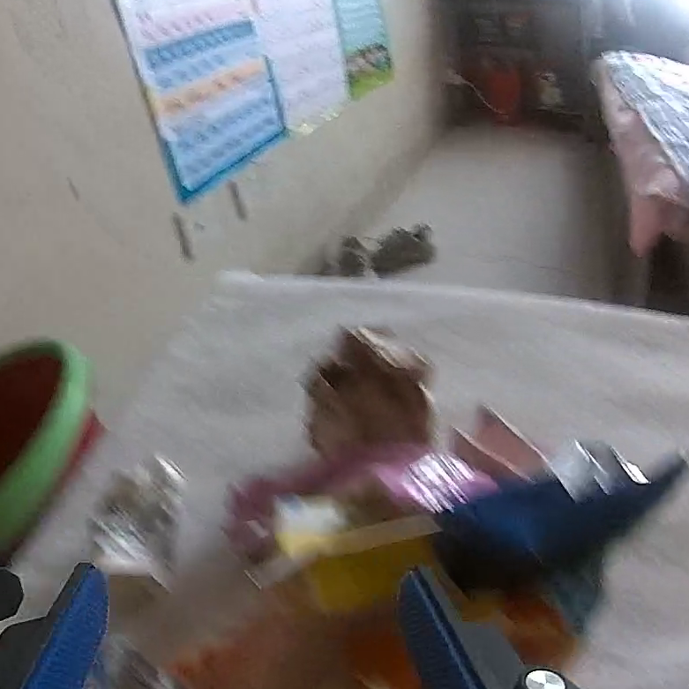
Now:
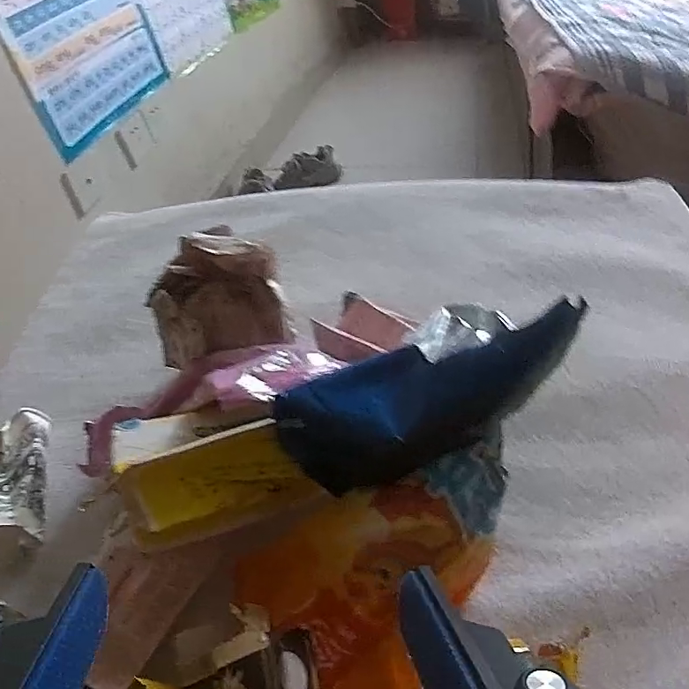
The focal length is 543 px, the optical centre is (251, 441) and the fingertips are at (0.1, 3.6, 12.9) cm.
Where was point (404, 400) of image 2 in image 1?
[544, 526]
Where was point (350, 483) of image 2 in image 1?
[479, 584]
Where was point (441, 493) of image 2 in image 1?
[554, 604]
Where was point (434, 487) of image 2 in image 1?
[548, 597]
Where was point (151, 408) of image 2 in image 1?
[291, 483]
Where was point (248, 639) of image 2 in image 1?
out of view
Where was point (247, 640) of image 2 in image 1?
out of view
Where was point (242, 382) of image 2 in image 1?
[403, 482]
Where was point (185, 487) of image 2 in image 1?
[351, 575]
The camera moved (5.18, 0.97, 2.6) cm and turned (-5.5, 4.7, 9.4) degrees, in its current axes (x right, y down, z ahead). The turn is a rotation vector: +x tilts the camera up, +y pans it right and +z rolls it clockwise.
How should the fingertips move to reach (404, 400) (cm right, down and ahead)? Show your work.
In image 1: (544, 526)
Lens distortion: too large to triangulate
Estimated depth ≈ 18.0 cm
Right of the camera ≈ 5.3 cm
Down from the camera ≈ -1.4 cm
Offset = (right, down, depth) − fingertips = (5.3, -1.4, 18.0) − (0.1, 3.6, 12.9) = (5.2, -5.0, 5.1) cm
If I closed now, would that point be between the fingertips? no
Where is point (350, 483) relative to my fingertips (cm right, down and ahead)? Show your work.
In image 1: (479, 584)
Lens distortion: too large to triangulate
Estimated depth ≈ 19.3 cm
Right of the camera = (x − centre x) × depth ÷ focal length = (350 − 251) × 19.3 ÷ 543 = 3.5 cm
Down from the camera = (y − centre y) × depth ÷ focal length = (483 − 441) × 19.3 ÷ 543 = 1.5 cm
Offset = (right, down, depth) − fingertips = (3.5, 1.5, 19.3) − (0.1, 3.6, 12.9) = (3.4, -2.1, 6.4) cm
If I closed now, would that point be between the fingertips? no
